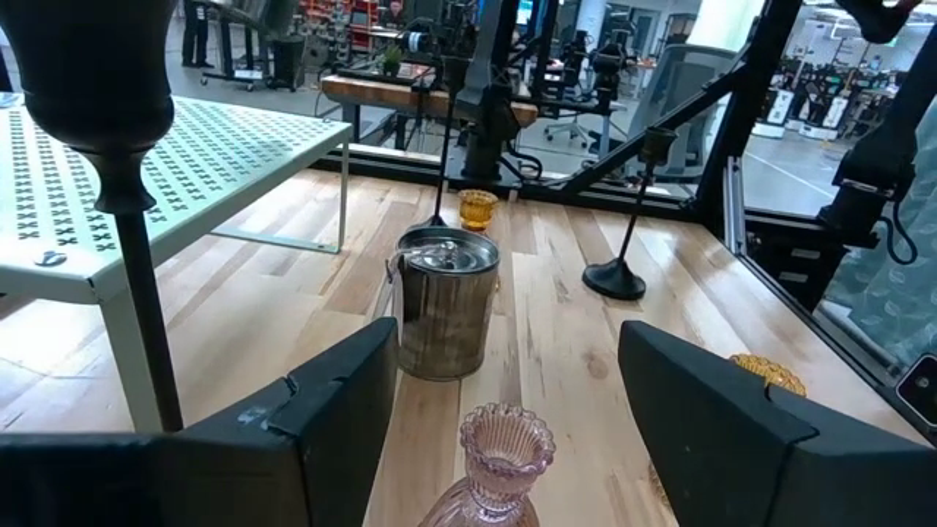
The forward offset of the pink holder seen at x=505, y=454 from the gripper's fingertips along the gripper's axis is 3 inches.
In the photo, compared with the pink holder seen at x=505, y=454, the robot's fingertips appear higher.
